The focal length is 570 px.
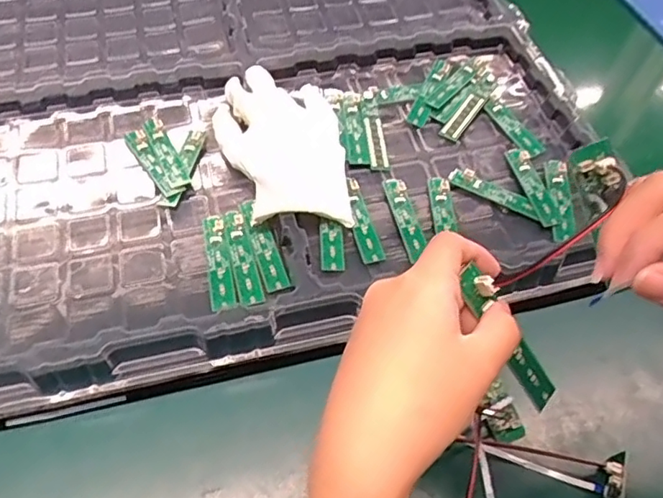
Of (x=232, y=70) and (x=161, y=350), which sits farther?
(x=232, y=70)

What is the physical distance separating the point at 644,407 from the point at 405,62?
0.371m

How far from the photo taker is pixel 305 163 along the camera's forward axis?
0.471 meters

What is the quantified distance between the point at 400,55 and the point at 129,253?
1.052 ft

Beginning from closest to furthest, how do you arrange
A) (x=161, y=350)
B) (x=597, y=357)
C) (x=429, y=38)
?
(x=161, y=350) → (x=597, y=357) → (x=429, y=38)

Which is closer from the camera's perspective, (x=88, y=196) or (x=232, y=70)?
(x=88, y=196)

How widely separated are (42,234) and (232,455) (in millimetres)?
225

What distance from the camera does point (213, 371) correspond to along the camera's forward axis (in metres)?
0.403

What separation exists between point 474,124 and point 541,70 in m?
0.083

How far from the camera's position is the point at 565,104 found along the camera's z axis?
51.5 centimetres

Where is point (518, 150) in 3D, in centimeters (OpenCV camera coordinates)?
(16.5, -8.7, 50.2)

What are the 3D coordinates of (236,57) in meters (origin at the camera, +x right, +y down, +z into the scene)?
(-0.091, -0.182, 0.540)

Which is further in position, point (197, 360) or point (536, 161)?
point (536, 161)

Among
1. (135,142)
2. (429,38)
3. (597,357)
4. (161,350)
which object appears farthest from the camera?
(429,38)

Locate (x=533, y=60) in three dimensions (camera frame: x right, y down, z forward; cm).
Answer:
(19.4, -18.1, 54.5)

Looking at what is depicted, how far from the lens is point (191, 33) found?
22.71 inches

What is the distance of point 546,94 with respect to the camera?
531 mm

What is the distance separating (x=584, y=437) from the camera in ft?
1.331

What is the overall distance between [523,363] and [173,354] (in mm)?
229

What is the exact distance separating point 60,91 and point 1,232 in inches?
5.50

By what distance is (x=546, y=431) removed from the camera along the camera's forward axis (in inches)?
15.88

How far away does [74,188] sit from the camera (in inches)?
18.76

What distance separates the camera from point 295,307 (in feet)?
1.290
